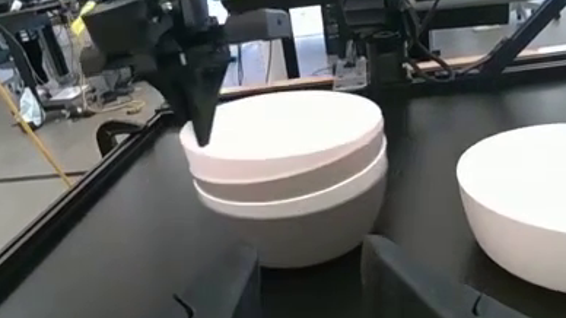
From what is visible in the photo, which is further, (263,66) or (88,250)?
(263,66)

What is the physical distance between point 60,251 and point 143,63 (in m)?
0.215

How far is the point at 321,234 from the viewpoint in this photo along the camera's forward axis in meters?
0.347

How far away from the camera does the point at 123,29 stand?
1.053 ft

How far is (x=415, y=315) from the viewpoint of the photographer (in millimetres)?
76

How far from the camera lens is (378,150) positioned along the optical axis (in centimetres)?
34.9

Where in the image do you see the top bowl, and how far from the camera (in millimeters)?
[288, 130], 413 millimeters

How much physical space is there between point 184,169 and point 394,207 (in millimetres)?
277

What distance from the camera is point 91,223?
0.499 metres

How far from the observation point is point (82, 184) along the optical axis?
0.563 m

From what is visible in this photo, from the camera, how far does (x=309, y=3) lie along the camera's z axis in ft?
4.006

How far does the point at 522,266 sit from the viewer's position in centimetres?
29.9

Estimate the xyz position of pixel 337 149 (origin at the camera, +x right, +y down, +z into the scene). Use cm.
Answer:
(3.6, -0.6, 31.8)

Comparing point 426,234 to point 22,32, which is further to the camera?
point 22,32

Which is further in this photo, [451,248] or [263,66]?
[263,66]

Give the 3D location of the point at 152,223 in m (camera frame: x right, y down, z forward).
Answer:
(-0.134, 0.066, 0.476)

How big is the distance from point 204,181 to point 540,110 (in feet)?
1.410

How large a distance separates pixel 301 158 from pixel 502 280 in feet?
0.525
